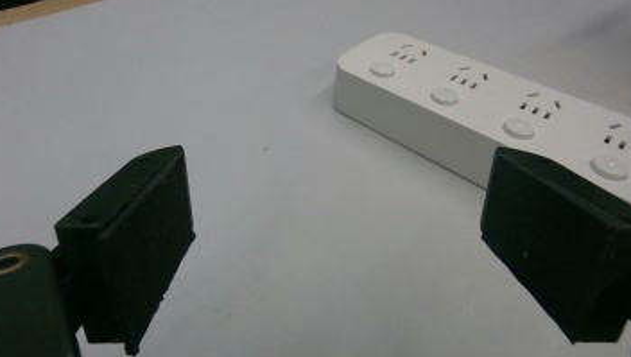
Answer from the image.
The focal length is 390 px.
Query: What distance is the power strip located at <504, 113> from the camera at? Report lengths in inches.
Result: 8.2 in or so.
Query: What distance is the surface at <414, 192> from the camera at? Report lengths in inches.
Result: 8.2 in or so.
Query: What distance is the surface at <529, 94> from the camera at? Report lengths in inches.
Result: 8.7 in or so.
